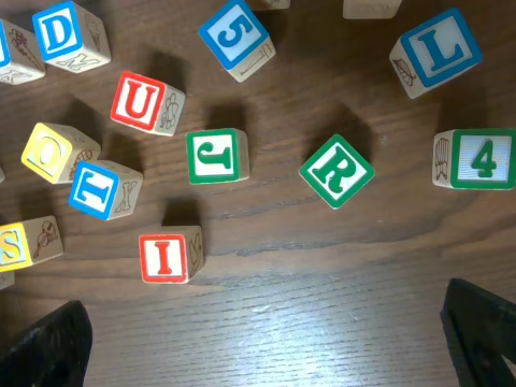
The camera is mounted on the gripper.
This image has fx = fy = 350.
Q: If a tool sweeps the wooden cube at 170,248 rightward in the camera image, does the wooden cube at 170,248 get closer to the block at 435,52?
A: Yes
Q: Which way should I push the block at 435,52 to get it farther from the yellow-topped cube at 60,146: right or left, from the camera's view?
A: Right
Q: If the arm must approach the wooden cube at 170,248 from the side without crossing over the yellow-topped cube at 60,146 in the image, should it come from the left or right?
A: Right
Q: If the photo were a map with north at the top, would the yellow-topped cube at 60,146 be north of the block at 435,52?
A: No
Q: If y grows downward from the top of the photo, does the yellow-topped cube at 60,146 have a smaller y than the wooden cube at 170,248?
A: Yes
